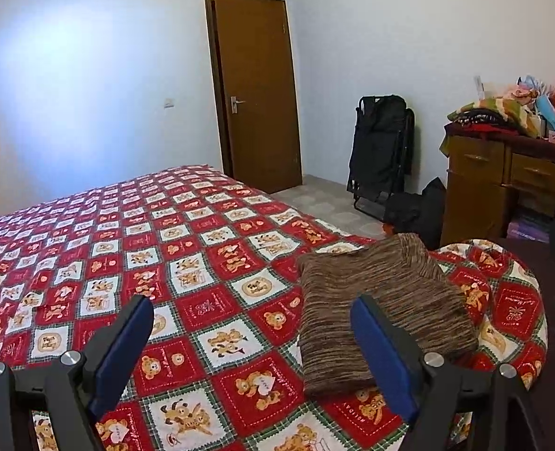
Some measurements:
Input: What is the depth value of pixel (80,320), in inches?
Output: 15.7 inches
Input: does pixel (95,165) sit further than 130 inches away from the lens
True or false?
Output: false
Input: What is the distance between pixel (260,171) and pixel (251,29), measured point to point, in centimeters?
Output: 135.7 centimeters
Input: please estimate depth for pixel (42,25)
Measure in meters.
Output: 1.261 meters
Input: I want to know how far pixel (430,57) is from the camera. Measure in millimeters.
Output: 1529 millimeters
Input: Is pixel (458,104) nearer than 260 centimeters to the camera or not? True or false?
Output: true
